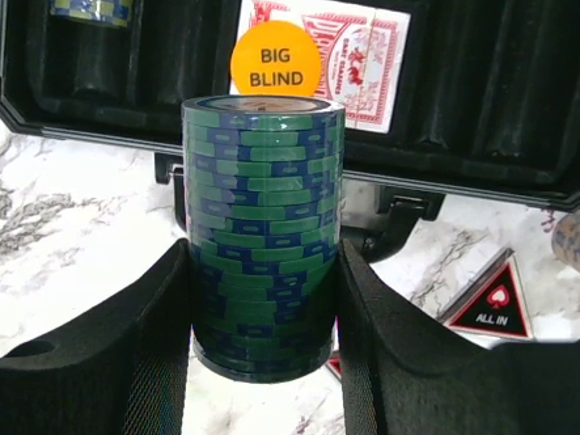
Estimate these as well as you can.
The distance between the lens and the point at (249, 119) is 10.8 centimeters.
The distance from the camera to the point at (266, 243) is 11.7 centimeters.
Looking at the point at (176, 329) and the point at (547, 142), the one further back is the point at (547, 142).
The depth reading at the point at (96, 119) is 26.1 centimeters.
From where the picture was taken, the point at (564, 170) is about 28.3 centimeters away.
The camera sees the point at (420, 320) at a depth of 8.9 centimeters.
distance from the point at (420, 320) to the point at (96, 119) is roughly 22.2 centimeters
